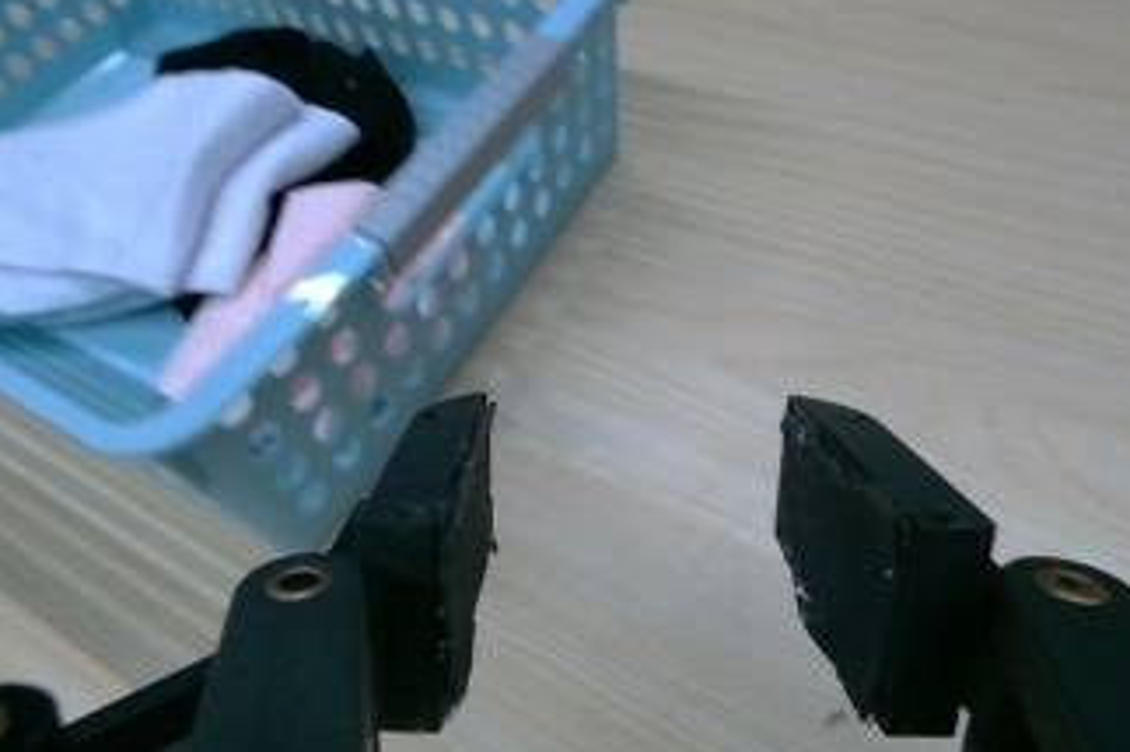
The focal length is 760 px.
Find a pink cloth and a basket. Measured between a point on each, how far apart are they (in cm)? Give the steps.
Pink cloth: pixel (327, 204), depth ≈ 24.9 cm
Basket: pixel (274, 442), depth ≈ 17.7 cm
Offset in the image plane ≈ 7.5 cm
Depth offset = 24.9 - 17.7 = 7.2 cm
Straight-line distance = √(offset in the image plane² + depth offset²) = √(7.5² + 7.2²) = 10.4 cm
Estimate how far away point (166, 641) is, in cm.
20.9
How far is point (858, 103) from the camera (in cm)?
29.4
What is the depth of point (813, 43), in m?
0.318
